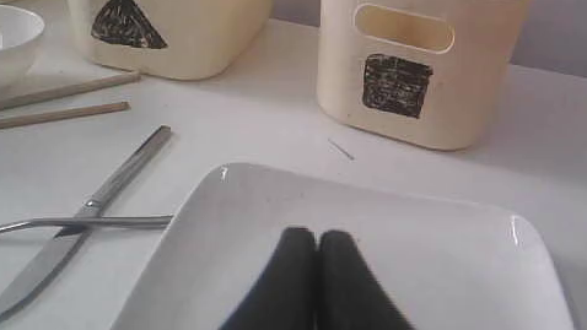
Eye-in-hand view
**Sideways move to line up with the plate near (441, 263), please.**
Roughly 8.3 centimetres right for the plate near (441, 263).

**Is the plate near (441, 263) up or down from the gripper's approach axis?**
Shift down.

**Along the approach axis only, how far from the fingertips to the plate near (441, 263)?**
Around 22.7 centimetres to go.

